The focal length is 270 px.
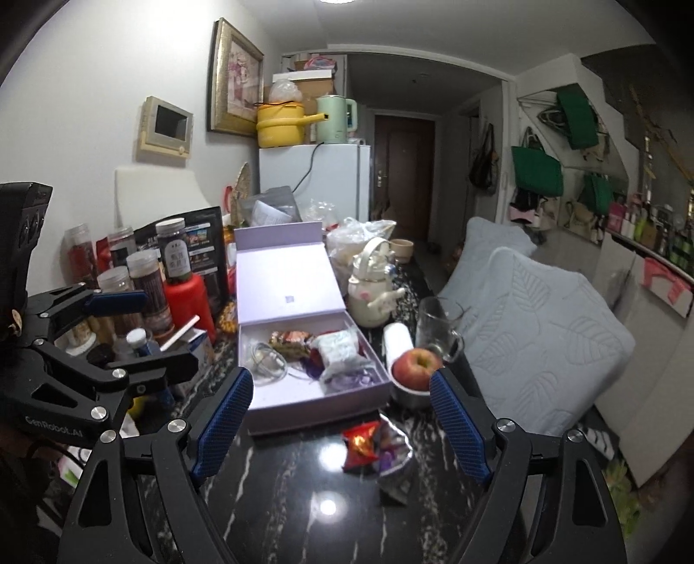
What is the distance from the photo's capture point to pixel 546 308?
0.435m

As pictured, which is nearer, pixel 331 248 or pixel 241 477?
pixel 241 477

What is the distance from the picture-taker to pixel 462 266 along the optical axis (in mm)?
1020

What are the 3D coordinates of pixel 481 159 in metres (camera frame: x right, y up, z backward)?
(1.212, 1.184, -1.872)

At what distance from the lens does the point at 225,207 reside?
0.977 metres

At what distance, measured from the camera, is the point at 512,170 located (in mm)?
1514

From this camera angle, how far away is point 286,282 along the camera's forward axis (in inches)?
22.86

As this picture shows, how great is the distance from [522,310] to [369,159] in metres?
0.909

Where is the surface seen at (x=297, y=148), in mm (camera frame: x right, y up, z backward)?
(-196, 656, -1049)

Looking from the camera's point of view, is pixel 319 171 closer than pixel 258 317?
No

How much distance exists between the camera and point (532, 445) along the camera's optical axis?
62 mm

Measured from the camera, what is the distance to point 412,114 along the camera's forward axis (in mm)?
3150

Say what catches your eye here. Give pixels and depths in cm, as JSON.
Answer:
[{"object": "white soft pouch", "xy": [336, 347], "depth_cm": 42.0}]

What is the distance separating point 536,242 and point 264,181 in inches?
80.55

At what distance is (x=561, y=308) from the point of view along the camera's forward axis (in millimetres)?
400

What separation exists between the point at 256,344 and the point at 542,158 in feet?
6.867

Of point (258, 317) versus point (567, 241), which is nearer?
point (258, 317)

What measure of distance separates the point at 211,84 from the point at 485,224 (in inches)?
47.15
